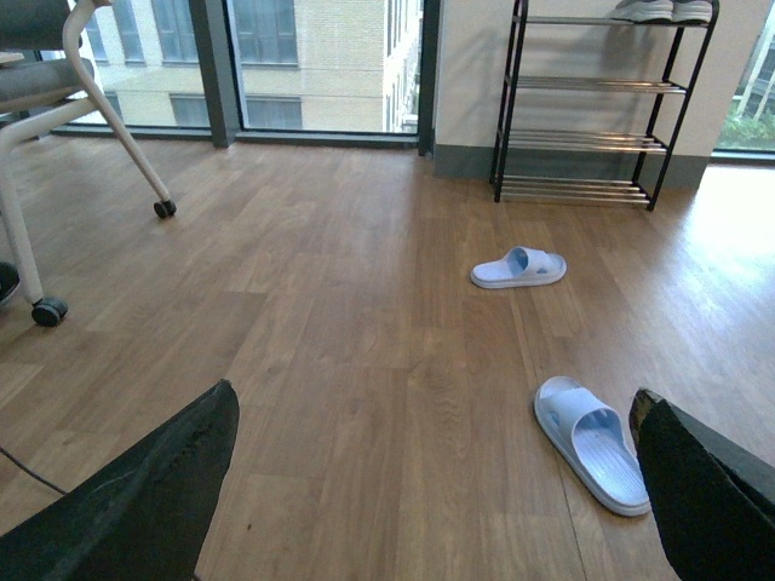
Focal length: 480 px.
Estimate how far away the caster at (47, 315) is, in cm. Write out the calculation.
Actual size ≈ 5.9 cm
Opposite edges: (42, 326), (56, 298)
Size in pixels = sqrt((56 - 42)^2 + (326 - 298)^2) = 31 px
Depth = focal length * actual size / size in pixels = 480 * 5.9 / 31 = 91.4 cm
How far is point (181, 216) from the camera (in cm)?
137.3
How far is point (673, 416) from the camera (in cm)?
8.5
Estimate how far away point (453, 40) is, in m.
1.390
